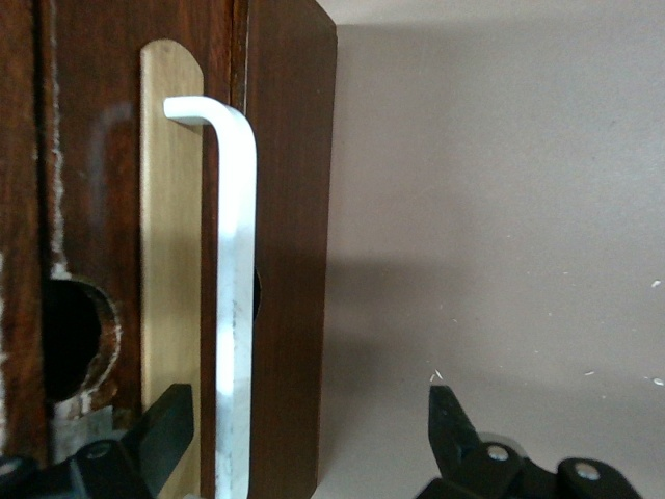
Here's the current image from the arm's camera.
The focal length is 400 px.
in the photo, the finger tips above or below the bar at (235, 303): below
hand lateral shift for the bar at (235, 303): 25 mm to the left
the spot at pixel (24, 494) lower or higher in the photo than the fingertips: lower
